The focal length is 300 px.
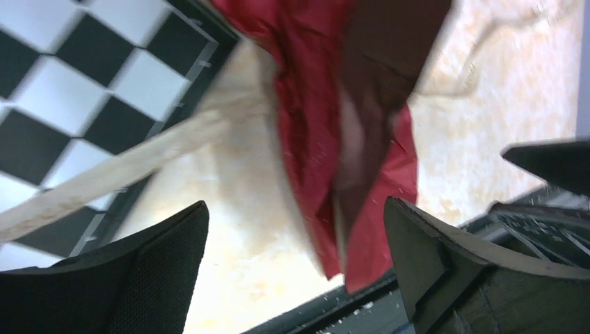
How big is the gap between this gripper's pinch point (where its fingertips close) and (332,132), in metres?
0.102

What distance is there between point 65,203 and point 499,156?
52.7 cm

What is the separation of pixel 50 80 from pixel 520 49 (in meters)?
0.563

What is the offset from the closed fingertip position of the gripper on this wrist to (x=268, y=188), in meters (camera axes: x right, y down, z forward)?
(-0.029, 0.000, 0.129)

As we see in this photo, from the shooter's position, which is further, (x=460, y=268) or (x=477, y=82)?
(x=477, y=82)

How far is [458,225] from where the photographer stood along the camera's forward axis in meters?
0.428

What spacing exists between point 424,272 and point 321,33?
16.3cm

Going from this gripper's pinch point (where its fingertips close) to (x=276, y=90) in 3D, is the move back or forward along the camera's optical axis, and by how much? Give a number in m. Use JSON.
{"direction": "forward", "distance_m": 0.089}

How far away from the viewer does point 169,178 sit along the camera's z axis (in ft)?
0.775

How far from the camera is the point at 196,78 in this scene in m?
0.218

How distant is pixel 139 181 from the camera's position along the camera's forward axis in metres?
0.209

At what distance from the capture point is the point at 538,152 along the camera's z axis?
0.694ft

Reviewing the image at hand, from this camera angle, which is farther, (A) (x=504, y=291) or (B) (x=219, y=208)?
(B) (x=219, y=208)

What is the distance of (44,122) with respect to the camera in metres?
0.179

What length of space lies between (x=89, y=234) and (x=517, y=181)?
0.579 m

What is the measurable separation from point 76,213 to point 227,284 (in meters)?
0.136

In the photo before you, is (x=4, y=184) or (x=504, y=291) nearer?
(x=504, y=291)

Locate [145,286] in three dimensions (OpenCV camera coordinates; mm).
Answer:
(-44, 34, 85)

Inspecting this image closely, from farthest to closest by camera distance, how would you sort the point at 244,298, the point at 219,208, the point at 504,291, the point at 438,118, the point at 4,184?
the point at 438,118 → the point at 244,298 → the point at 219,208 → the point at 4,184 → the point at 504,291

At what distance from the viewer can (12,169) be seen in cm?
17.5

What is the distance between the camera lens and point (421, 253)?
0.106m

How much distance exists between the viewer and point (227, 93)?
243 millimetres

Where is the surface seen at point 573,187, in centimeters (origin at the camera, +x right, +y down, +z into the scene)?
(19.8, 1.5, 21.5)

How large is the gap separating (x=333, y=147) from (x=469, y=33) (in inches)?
11.36

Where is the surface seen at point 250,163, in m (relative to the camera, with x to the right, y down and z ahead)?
(-0.044, -0.003, 0.267)

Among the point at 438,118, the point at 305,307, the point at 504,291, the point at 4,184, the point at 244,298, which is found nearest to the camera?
the point at 504,291

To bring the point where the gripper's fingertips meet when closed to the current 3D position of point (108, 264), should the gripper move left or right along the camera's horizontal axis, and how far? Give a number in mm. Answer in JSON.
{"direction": "left", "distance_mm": 46}
